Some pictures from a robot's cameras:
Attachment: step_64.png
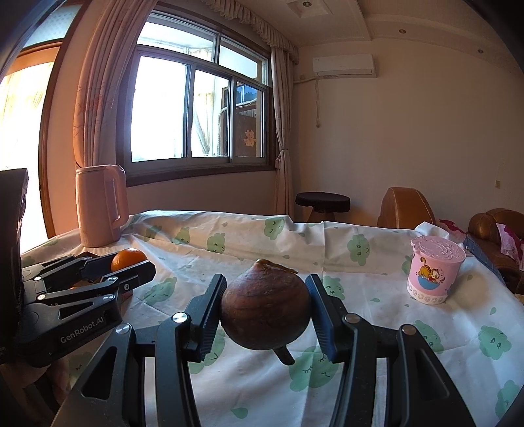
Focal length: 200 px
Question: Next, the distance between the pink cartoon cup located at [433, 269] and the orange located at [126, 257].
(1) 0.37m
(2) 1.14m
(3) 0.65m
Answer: 1

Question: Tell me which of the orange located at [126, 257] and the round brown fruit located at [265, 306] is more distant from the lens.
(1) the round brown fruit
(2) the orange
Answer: 2

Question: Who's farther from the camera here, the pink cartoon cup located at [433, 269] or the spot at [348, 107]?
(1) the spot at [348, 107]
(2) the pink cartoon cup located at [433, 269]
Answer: 1

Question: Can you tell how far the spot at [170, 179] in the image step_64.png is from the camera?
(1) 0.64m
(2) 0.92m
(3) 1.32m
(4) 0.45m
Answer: 3

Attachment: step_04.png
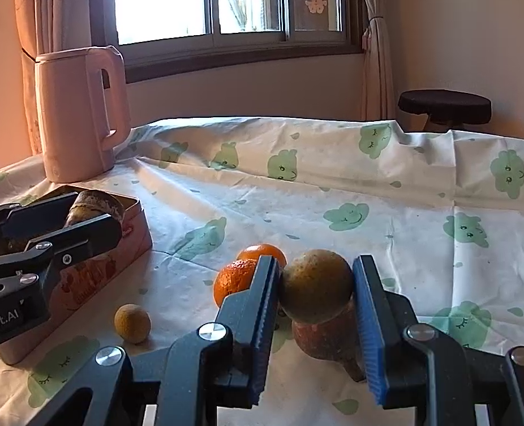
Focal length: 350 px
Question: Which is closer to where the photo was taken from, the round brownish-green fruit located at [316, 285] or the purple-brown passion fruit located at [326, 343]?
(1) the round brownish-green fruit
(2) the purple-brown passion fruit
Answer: 1

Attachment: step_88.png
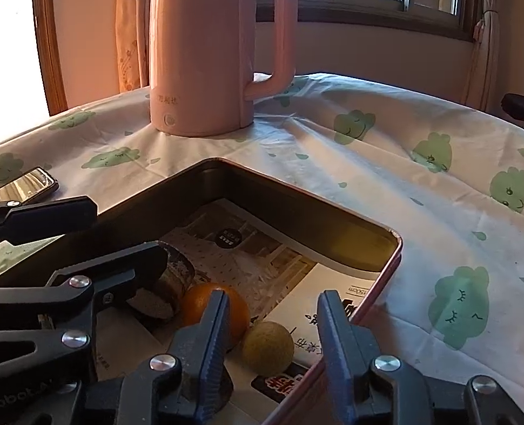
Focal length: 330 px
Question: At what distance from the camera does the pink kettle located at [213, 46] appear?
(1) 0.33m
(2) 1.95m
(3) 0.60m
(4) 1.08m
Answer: 1

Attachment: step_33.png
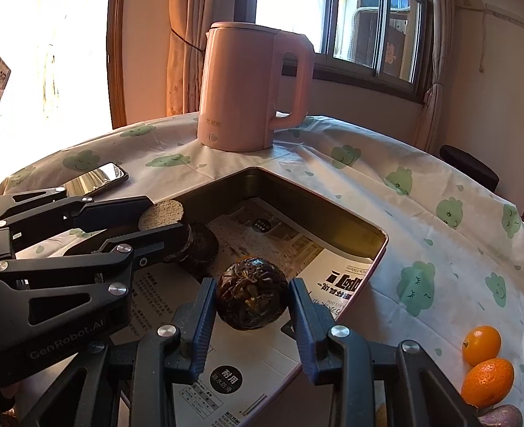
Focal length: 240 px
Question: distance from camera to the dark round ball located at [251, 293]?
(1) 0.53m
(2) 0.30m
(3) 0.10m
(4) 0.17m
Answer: 3

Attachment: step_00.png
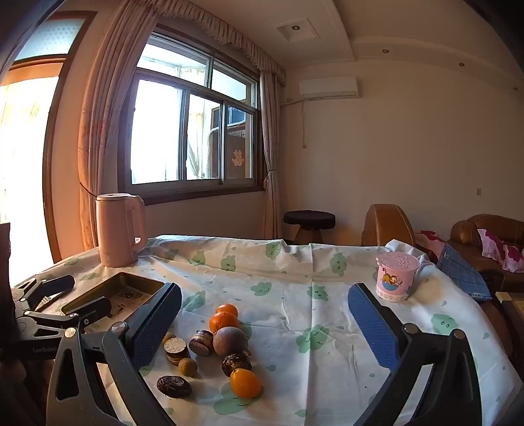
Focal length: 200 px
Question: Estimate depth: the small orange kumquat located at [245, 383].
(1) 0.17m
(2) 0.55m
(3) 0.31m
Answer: 1

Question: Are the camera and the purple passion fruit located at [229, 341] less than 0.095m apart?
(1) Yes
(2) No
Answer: 2

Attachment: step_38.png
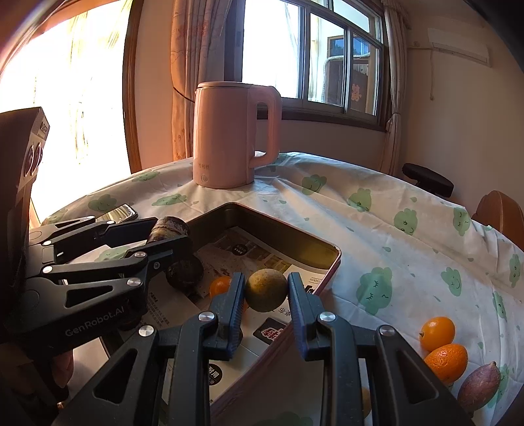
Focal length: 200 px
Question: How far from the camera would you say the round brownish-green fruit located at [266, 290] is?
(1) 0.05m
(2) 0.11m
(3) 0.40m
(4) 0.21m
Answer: 2

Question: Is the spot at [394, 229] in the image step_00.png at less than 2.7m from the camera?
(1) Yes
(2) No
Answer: 1

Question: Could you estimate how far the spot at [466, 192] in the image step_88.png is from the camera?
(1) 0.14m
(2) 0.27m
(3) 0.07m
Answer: 2

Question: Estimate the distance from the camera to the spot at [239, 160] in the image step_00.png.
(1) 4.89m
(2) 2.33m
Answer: 2

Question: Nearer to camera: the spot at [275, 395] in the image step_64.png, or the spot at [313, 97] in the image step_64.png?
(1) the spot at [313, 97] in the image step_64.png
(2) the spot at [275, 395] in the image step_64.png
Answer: 2

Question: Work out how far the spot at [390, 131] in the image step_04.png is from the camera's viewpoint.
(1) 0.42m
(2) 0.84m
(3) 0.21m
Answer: 1

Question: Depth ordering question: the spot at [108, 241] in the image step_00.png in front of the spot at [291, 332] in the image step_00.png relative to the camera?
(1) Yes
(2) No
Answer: 2

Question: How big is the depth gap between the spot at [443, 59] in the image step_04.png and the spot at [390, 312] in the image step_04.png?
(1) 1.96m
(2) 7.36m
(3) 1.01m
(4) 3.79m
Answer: 1

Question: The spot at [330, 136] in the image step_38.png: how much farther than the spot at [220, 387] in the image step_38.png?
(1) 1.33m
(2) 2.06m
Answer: 1

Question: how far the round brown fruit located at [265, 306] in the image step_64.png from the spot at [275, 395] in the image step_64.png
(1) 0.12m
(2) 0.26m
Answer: 1

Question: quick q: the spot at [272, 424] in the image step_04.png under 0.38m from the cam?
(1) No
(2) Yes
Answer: 2

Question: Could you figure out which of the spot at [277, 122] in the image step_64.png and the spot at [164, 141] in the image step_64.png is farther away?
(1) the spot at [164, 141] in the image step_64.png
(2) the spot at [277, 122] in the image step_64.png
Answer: 2

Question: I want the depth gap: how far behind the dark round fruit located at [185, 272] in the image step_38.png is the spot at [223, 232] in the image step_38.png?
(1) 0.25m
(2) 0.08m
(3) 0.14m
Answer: 2

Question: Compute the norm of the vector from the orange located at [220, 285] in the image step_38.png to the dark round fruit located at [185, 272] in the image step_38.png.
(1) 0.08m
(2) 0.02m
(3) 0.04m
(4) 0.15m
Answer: 3

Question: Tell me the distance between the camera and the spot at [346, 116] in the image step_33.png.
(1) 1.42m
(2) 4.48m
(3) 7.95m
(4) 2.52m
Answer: 1

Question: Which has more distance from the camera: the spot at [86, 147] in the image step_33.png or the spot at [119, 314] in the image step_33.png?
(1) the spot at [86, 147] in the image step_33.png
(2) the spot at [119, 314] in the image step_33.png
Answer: 1

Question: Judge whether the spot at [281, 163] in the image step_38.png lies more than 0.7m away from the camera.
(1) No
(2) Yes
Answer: 1

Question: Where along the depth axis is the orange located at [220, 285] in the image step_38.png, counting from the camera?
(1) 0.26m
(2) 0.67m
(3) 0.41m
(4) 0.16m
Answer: 4

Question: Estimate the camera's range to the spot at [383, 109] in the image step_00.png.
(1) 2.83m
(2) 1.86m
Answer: 2

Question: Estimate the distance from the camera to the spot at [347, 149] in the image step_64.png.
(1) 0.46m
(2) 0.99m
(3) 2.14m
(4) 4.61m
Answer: 3

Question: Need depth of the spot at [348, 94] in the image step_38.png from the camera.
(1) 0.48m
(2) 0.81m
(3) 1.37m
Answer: 3

